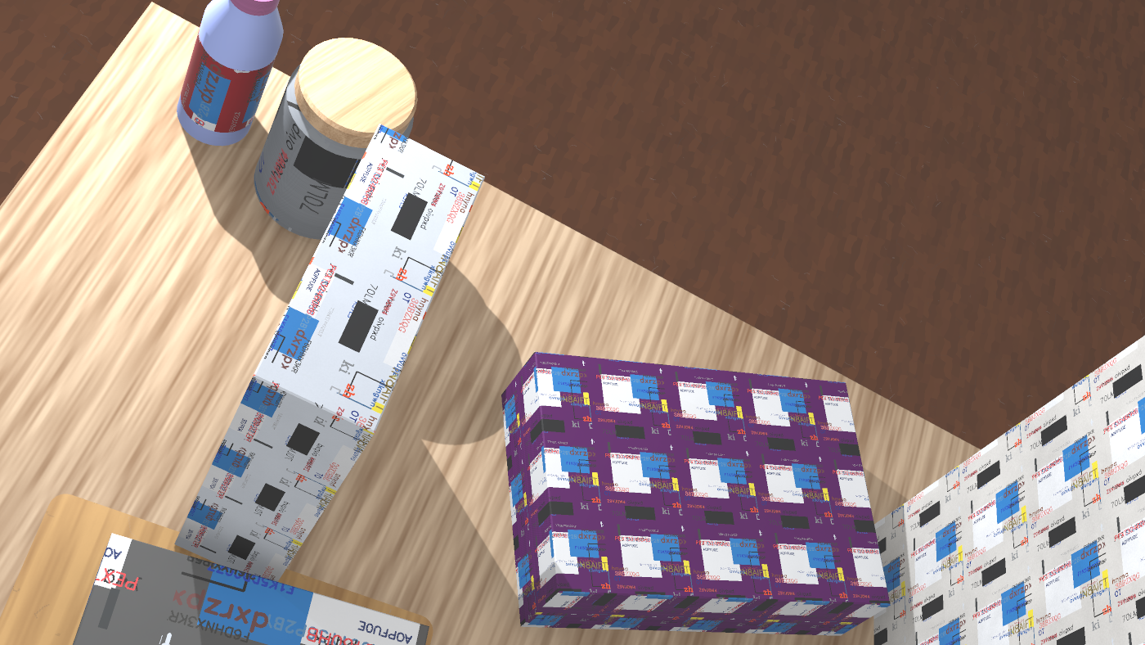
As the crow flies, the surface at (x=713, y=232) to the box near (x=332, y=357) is 1474 mm.
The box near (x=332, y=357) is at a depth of 712 mm.
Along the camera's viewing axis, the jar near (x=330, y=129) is 897 mm out.
